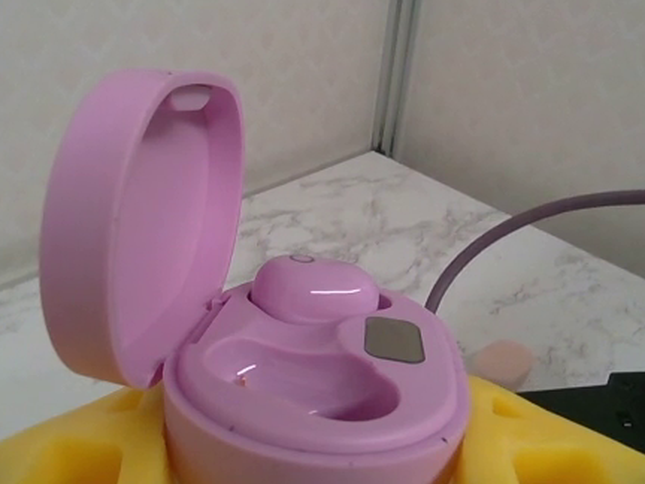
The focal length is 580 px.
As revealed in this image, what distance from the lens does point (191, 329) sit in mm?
90

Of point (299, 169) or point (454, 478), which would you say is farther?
point (299, 169)

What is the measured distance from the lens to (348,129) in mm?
920

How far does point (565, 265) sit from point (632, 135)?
0.589 feet

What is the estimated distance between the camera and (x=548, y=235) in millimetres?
755

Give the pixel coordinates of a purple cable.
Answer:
(614, 197)

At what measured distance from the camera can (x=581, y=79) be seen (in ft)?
2.395

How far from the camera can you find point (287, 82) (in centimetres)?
77.5

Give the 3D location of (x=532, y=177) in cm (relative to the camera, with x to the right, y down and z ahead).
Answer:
(29.5, -9.2, 82.2)

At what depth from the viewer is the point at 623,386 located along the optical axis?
0.243 m

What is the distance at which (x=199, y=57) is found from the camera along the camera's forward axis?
65.5 cm

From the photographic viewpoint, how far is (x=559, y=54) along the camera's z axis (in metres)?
0.738

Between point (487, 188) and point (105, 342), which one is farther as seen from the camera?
point (487, 188)

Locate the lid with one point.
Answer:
(135,229)

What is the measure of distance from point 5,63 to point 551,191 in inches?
26.68

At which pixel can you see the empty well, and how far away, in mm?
(290,378), 78 mm

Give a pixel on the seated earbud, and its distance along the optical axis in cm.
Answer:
[311, 289], 9.1 cm

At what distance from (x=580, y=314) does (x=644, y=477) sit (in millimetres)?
614

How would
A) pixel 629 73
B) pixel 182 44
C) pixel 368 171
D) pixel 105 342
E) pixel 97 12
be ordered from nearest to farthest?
pixel 105 342
pixel 97 12
pixel 182 44
pixel 629 73
pixel 368 171

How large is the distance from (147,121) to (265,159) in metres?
0.760

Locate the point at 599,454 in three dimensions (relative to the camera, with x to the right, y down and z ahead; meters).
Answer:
(0.031, 0.024, 0.066)

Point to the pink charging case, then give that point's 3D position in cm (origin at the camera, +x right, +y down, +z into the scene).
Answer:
(311, 430), at (-0.1, 1.9, 6.0)
